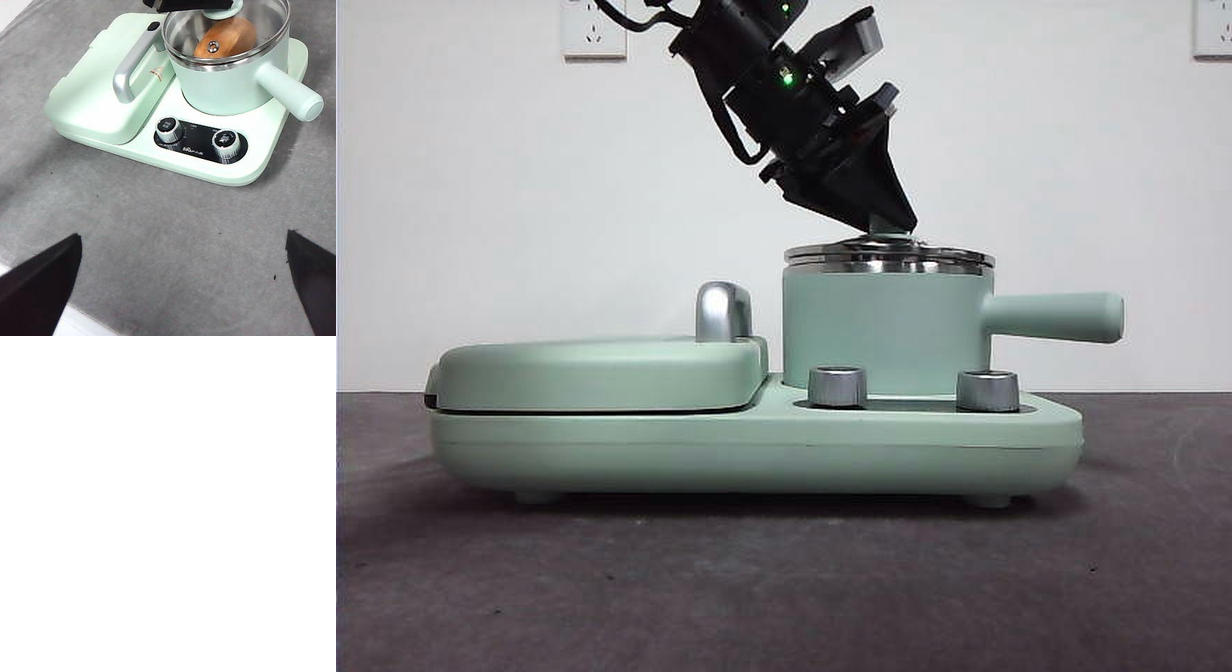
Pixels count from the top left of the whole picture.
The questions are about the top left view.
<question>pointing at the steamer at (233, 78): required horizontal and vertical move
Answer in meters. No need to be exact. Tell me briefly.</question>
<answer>Go 0.06 m right and 0.04 m up.</answer>
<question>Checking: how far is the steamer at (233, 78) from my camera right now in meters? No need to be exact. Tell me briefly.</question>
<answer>Looks like 0.37 m.</answer>
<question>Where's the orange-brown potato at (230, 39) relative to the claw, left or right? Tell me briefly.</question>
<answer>Right, that's it.</answer>
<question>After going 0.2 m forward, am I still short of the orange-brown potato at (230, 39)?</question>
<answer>Yes</answer>
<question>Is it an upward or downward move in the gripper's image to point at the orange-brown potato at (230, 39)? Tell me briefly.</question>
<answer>That's a move up.</answer>
